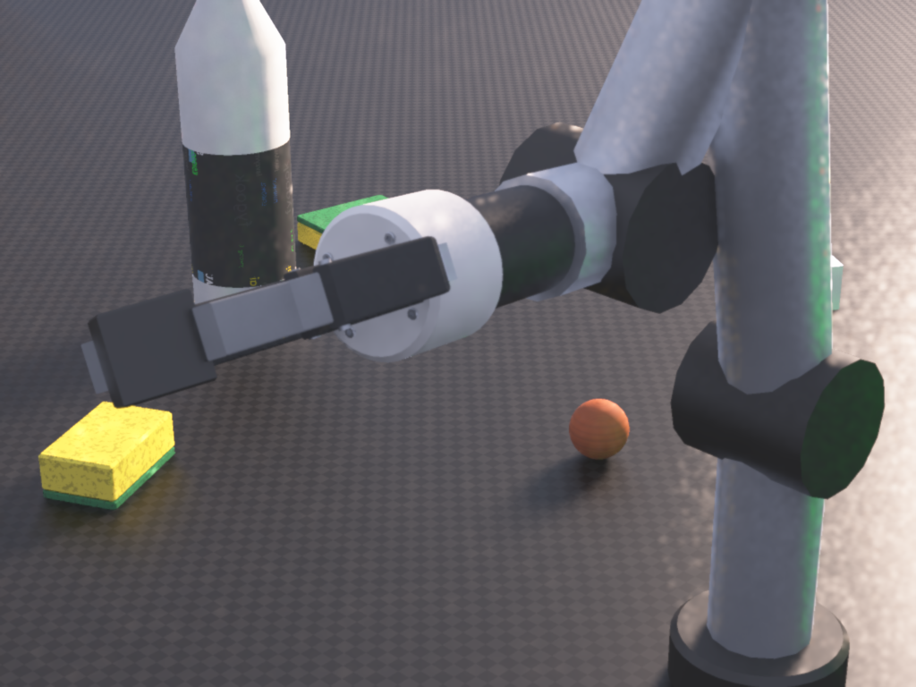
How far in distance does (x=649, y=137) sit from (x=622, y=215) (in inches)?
1.50

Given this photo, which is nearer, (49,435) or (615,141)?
(615,141)

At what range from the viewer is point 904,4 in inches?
97.65

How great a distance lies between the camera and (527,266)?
72.1 centimetres

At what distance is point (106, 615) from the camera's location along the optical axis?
1.02 meters

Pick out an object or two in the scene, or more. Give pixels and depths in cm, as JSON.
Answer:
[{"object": "sponge", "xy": [106, 455], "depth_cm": 113.5}, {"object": "cube", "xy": [149, 350], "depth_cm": 55.9}]

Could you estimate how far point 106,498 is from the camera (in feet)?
3.72

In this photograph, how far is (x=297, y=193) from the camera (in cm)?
172.6

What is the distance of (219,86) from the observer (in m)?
1.32

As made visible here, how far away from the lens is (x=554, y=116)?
196.8 centimetres

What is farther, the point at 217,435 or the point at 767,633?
the point at 217,435

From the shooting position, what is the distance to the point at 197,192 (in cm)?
136.8

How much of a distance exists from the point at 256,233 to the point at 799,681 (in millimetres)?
648

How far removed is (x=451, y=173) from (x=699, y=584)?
32.36 inches

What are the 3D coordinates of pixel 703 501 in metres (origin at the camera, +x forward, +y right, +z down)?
(1.142, 0.167, 0.107)

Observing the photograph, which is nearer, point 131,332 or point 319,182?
point 131,332

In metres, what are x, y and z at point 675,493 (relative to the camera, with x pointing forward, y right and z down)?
(1.152, 0.150, 0.103)

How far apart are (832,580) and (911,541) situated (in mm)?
77
